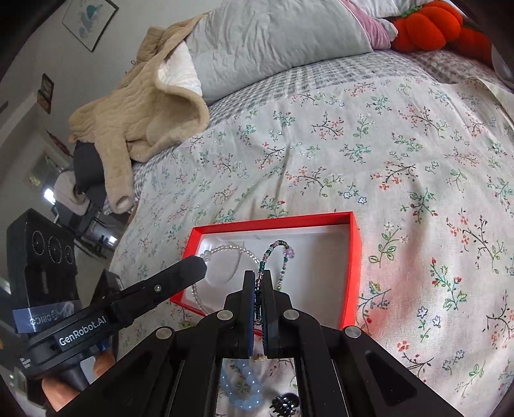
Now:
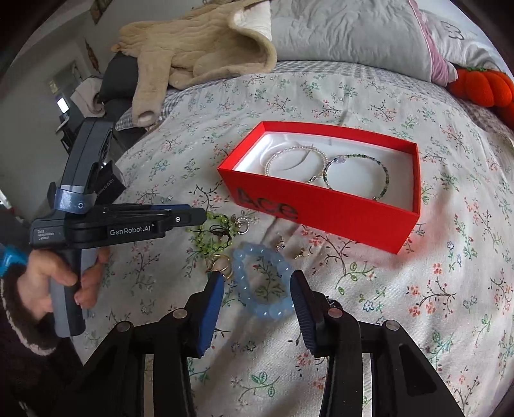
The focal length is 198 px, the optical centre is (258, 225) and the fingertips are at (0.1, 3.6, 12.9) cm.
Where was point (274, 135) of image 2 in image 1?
[210, 238]
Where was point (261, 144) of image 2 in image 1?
[202, 251]
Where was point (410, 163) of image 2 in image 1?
[347, 240]
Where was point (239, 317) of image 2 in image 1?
[229, 406]
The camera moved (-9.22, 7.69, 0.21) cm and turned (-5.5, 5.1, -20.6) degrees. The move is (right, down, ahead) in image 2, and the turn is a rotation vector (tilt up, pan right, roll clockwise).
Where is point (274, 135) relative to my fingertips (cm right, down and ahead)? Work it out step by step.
In image 1: (210, 238)
Lens distortion: small
With the camera's turn undone = (210, 238) rotated by (5.5, -5.1, 20.6) degrees = (193, 198)
Shift in x = 193 - 274 = -81 px
Pixels from centre = 193 - 258 = -65 px
Depth = (focal length * move right - pixels from centre * move ahead) / shift = (198 * (-9.22) - (-65) * 0.21) / (-81) = (-1825.56 - (-13.65)) / (-81) = -1811.91 / (-81) = 22.4 cm
Right of the camera ~ 2.1 cm
Down from the camera ~ -11.2 cm
From the fingertips = (right, down, depth) - fingertips = (2.1, -11.2, 22.4) - (0.1, 3.6, 12.9) = (2.0, -14.8, 9.5) cm
Between the fingers? no
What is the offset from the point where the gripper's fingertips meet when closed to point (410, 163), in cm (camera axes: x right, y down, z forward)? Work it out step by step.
In image 1: (347, 240)
Lens distortion: too large to triangulate
Depth ~ 13.5 cm
Right of the camera ~ 13.9 cm
Down from the camera ~ -5.7 cm
From the fingertips = (right, down, depth) - fingertips = (13.9, -5.7, 13.5) - (0.1, 3.6, 12.9) = (13.8, -9.3, 0.6) cm
Between the fingers? no
